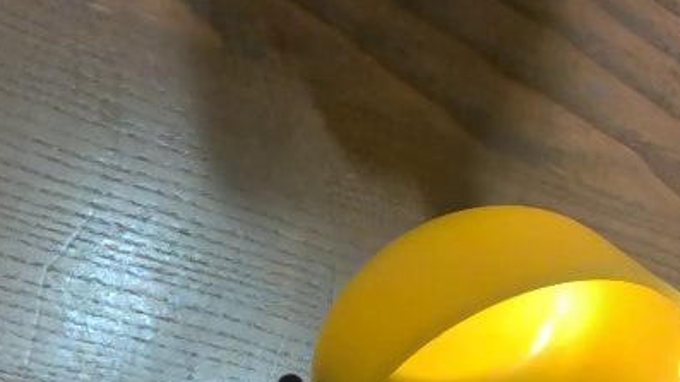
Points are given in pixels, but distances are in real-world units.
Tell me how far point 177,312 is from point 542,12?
13.5 cm

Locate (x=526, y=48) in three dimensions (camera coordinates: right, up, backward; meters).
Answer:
(0.053, 0.040, -0.160)

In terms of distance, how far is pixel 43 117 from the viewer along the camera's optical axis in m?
0.142

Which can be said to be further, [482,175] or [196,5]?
[482,175]

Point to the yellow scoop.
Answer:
(526,362)

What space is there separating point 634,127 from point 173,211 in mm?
140

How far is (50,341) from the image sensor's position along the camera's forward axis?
0.157 m

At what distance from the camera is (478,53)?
0.519 feet

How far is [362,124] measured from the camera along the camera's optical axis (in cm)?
15.7

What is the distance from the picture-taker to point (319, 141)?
15.6 centimetres

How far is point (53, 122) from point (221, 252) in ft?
0.184

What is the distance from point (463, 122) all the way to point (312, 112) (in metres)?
0.044

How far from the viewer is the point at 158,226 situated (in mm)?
154

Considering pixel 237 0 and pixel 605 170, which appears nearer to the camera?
pixel 237 0

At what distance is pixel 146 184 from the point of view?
5.94 inches

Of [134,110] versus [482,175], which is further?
[482,175]

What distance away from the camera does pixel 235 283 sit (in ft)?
0.533

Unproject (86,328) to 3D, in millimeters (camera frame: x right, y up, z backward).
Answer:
(-74, -40, -158)
